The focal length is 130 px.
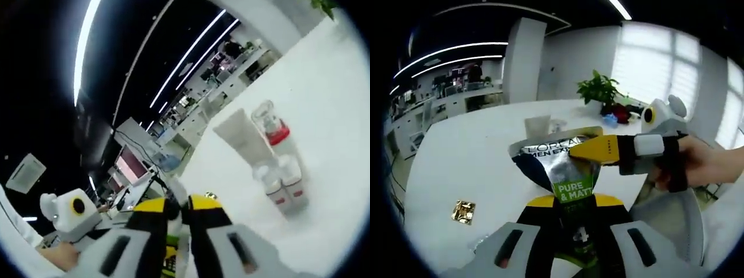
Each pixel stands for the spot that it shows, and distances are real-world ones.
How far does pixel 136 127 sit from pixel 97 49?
3.388 metres

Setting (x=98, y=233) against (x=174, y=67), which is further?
(x=174, y=67)

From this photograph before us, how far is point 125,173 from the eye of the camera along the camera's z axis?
2.890ft

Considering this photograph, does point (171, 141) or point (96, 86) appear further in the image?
point (171, 141)

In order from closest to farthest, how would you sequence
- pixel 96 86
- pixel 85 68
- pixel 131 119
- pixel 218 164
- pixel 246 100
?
pixel 218 164 < pixel 246 100 < pixel 85 68 < pixel 96 86 < pixel 131 119

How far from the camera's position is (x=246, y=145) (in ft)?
0.599

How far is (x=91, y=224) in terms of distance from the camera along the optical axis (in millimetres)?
122

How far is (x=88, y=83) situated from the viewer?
1.906m

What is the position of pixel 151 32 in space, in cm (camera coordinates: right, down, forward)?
(-64.4, -215.4, 195.3)

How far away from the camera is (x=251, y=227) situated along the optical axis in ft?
0.613

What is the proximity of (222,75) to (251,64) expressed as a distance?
195.5cm

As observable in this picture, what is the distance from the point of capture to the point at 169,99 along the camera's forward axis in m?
5.200

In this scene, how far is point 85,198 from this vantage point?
0.134 meters

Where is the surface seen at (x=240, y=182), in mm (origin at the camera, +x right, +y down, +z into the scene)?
(153, 118, 324)

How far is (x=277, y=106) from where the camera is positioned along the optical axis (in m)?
0.406

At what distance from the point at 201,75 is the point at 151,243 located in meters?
5.367

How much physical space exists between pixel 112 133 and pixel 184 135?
2.691 meters

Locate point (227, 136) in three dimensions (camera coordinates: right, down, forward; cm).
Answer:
(6.4, -0.4, 19.2)

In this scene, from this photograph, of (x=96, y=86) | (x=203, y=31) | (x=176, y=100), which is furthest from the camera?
(x=176, y=100)

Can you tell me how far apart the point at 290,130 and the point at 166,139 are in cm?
368.4

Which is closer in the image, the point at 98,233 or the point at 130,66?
the point at 98,233

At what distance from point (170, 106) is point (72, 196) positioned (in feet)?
17.066

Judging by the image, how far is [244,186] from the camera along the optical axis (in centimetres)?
29.7
